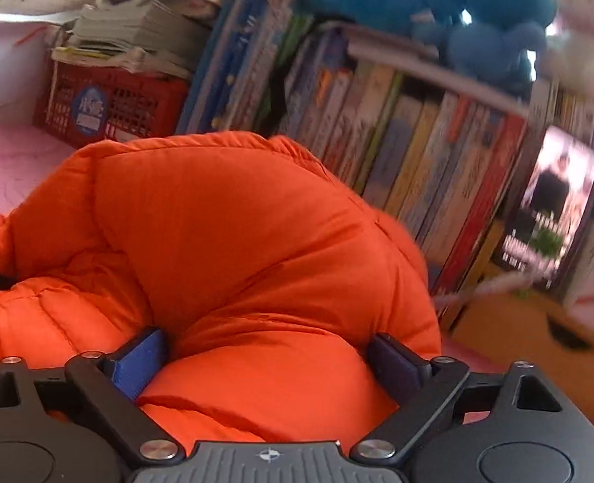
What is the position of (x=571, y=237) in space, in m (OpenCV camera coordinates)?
(0.261, -0.007, 0.281)

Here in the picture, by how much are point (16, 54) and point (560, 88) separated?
772 millimetres

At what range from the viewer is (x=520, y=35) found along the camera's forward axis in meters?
0.27

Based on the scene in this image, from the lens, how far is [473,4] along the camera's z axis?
296mm

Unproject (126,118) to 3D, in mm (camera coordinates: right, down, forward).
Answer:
(-215, -159, 421)

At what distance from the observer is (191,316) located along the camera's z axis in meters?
0.13

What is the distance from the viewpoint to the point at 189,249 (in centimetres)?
13.2

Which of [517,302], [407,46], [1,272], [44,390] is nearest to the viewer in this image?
[44,390]

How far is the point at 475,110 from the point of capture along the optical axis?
312 mm

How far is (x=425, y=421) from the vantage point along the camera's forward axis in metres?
0.06

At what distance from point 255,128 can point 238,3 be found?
5.89 inches

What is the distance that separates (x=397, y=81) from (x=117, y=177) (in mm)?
301

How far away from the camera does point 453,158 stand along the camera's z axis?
0.33 m

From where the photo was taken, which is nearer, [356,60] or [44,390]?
[44,390]

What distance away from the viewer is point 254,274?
13.1 cm

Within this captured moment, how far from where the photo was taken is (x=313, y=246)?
13.4 cm

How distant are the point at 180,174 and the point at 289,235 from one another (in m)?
0.05

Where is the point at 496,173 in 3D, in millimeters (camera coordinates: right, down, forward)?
(181, -62, 297)

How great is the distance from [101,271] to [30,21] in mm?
588

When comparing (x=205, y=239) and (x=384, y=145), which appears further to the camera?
(x=384, y=145)

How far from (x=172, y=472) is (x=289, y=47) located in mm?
395

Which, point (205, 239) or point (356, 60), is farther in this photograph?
point (356, 60)

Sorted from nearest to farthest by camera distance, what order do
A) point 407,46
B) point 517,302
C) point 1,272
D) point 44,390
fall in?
point 44,390 → point 1,272 → point 517,302 → point 407,46
